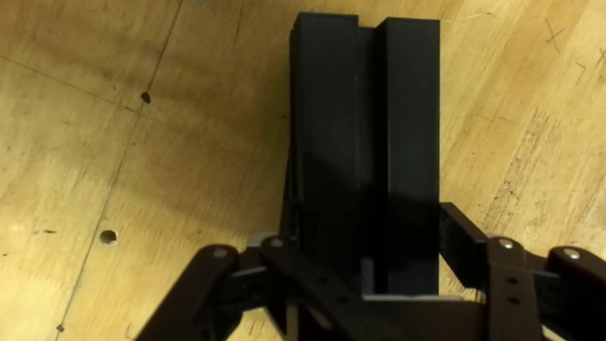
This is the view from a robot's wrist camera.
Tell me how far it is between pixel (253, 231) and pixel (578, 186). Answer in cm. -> 23.1 cm
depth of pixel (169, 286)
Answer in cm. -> I'd estimate 22.8 cm.
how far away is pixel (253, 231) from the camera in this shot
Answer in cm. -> Roughly 22.8 cm.
